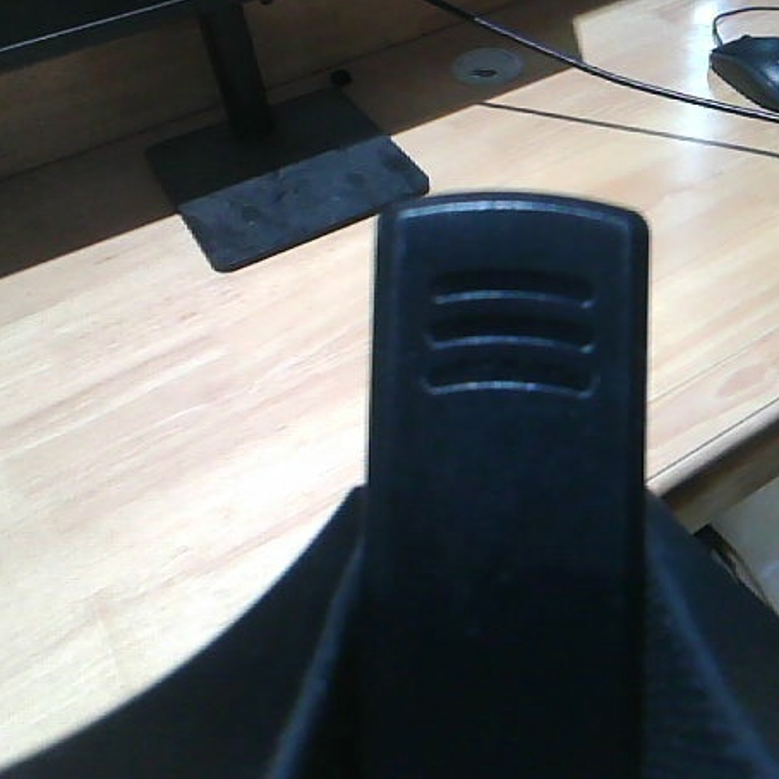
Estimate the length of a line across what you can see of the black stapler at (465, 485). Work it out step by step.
Physical size ≈ 3.1 cm
Edges: (367, 484), (643, 489)
Size in the image = √((643 - 367)² + (489 - 484)²) = 276 px
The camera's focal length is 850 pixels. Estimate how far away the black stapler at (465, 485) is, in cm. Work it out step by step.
Distance = focal length × physical size / size in the image = 850 × 3.1 / 276 = 9.5 cm
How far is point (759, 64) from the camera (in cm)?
71.1
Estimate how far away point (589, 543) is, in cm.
9.0
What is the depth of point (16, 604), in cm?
43.0
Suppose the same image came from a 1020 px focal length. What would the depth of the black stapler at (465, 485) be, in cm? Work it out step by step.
Distance = focal length × physical size / size in the image = 1020 × 3.1 / 276 = 11.5 cm
